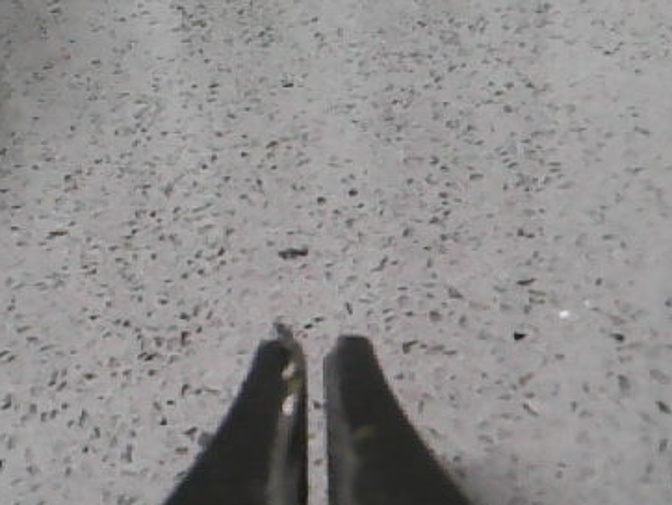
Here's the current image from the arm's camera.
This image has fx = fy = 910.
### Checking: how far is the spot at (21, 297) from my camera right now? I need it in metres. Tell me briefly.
The estimated depth of the spot at (21, 297) from the camera is 0.189 metres.

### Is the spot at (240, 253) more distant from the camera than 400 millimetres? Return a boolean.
false

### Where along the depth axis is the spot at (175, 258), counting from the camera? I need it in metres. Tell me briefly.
The spot at (175, 258) sits 0.194 metres from the camera.

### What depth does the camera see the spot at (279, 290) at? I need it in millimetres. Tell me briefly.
The range from the camera to the spot at (279, 290) is 186 millimetres.

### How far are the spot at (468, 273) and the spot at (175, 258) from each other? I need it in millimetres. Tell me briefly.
Straight-line distance, the spot at (468, 273) to the spot at (175, 258): 62 millimetres.

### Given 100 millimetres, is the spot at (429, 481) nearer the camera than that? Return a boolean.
true

